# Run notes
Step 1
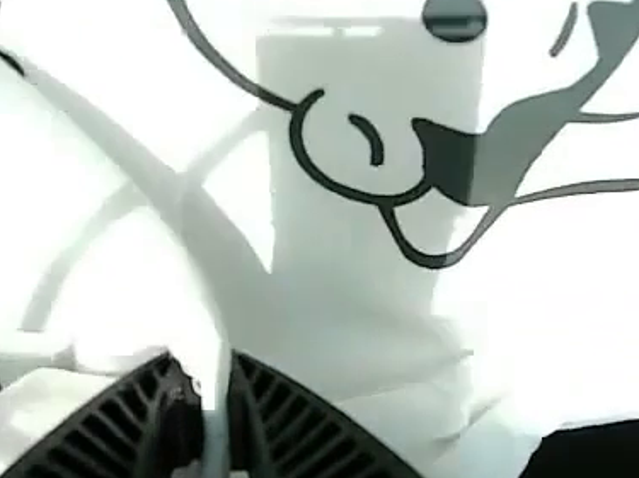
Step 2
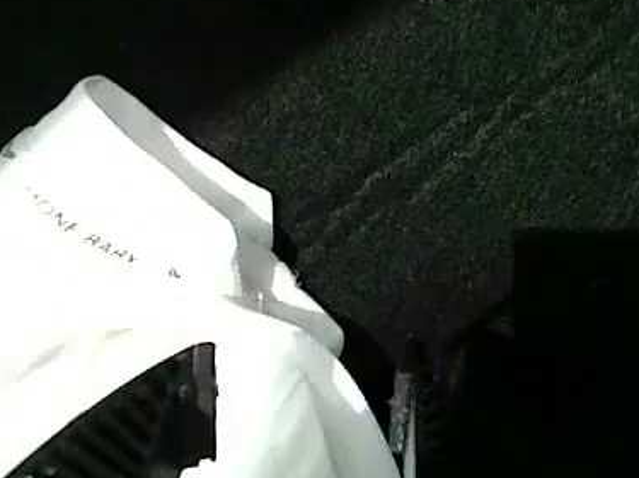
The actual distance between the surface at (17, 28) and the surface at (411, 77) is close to 8.8 cm.
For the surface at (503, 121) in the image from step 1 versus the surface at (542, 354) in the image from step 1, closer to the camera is the surface at (503, 121) in the image from step 1.
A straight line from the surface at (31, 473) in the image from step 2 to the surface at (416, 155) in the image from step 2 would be 11.4 cm long.
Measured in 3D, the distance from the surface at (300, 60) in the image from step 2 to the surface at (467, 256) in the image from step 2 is 6.1 cm.
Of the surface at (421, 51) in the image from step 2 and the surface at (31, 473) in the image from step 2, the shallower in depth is the surface at (31, 473) in the image from step 2.
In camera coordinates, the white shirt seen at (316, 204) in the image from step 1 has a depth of 14.6 cm.
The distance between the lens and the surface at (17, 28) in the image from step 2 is 17.0 cm.
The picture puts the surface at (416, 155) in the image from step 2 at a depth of 18.2 cm.
